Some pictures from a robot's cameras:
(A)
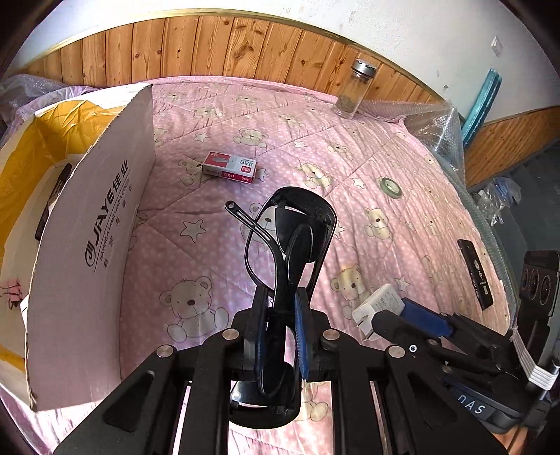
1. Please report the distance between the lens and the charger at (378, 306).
It's 0.147 m away.
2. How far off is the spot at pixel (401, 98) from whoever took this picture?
The camera is 0.575 m from the spot at pixel (401, 98).
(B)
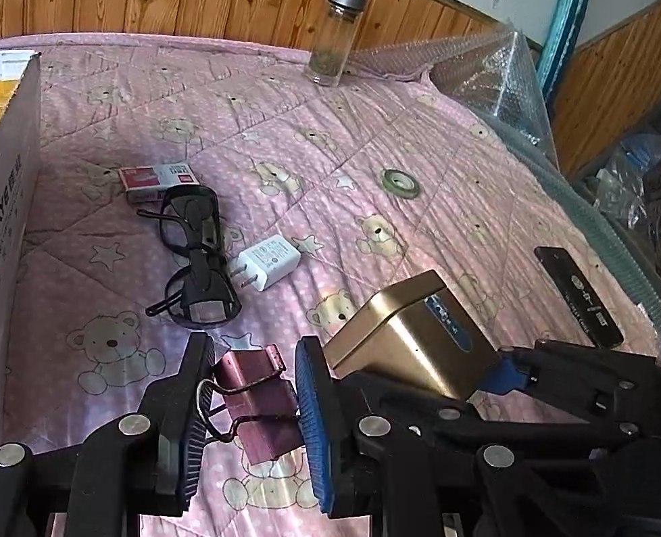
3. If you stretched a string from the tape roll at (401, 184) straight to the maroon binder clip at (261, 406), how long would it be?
Somewhere around 0.449 m.
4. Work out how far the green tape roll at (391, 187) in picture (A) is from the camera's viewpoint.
Approximately 0.380 m.
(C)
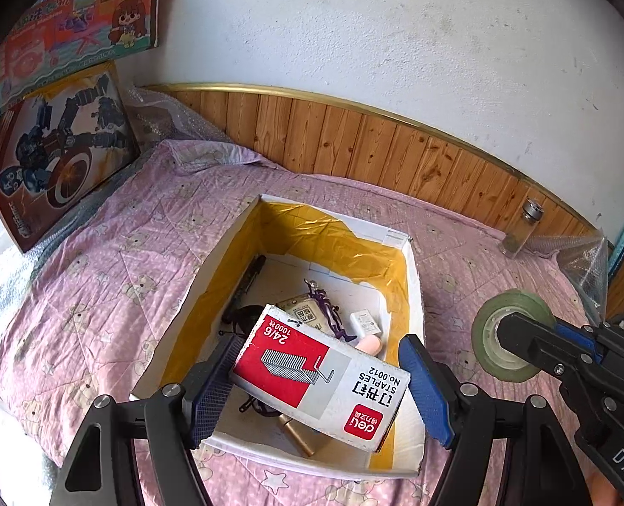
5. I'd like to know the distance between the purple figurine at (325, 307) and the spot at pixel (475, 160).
Estimated: 0.595 m.
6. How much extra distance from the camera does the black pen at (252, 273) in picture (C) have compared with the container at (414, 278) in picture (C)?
Something like 0.100 m.
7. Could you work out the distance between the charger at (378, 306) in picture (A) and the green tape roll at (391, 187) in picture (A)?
~0.314 m
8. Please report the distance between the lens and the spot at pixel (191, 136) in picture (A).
Maybe 0.310 m.
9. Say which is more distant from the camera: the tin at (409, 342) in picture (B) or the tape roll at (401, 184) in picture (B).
Looks like the tape roll.
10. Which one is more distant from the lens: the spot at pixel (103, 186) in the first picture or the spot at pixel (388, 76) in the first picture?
My answer is the spot at pixel (388, 76) in the first picture.
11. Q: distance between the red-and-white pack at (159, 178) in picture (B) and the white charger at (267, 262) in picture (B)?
I get 0.132 m.
